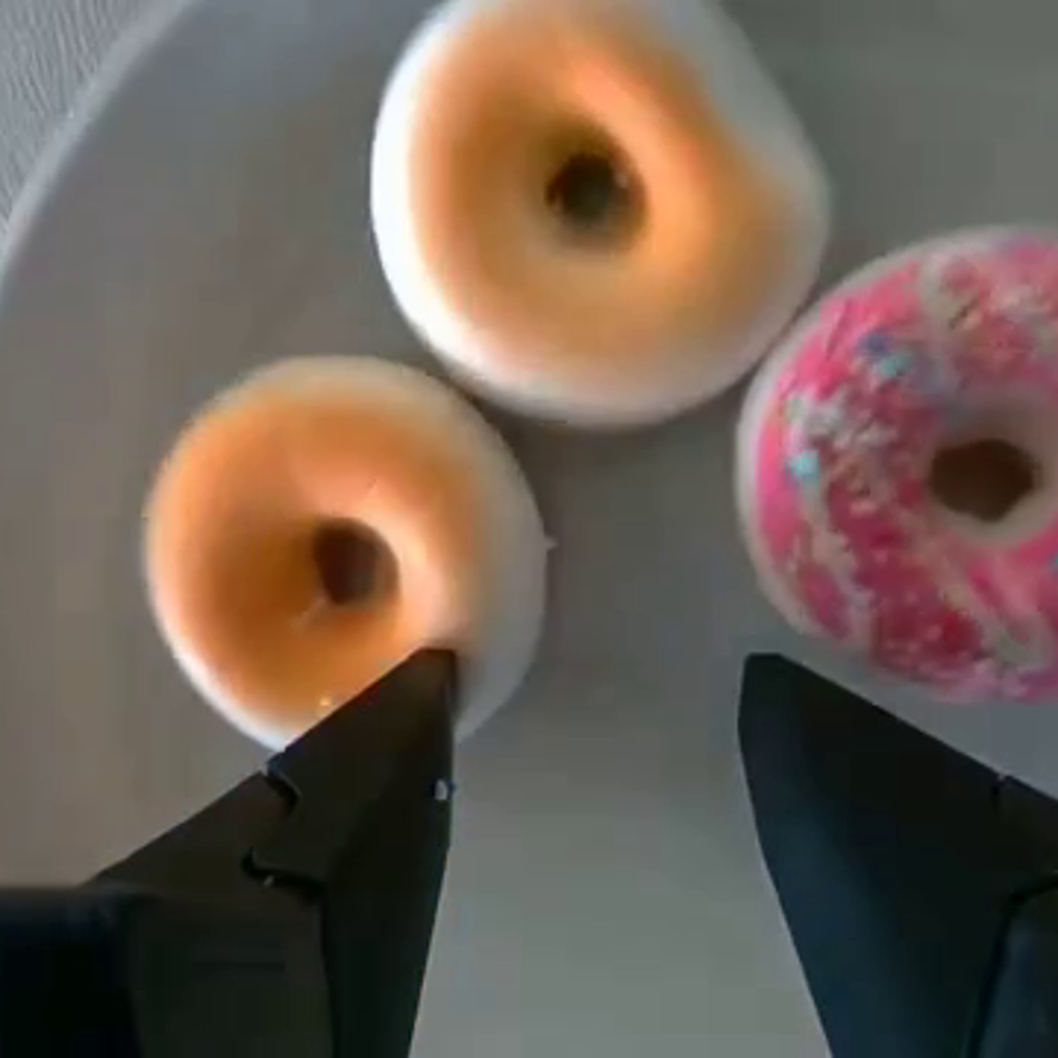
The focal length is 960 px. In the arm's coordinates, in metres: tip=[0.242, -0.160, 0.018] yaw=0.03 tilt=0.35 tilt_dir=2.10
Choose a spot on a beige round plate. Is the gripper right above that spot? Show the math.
Beige round plate: pixel (22, 468)
Where the gripper would land: (626, 676)
Offset right in the picture ≈ -0.093 m
Offset up in the picture ≈ 0.029 m
Picture right, in the arm's axes = (cos(yaw), sin(yaw)) = (cos(0.03), sin(0.03)) = (1.000, 0.030)
Picture up, in the arm's axes = (-sin(yaw), cos(yaw)) = (-0.030, 1.000)
Move = offset right * picture right + offset up * picture up = -0.093 * (1.000, 0.030) + 0.029 * (-0.030, 1.000) = (-0.094, 0.026) m
Goal = tip + move = (0.242, -0.160) + (-0.094, 0.026) = (0.148, -0.134) m
Length of the move = sqrt((-0.094)^2 + 0.026^2) = 0.098 m
Lined up (within 0.02 m)? 0.098 >= 0.02, so no
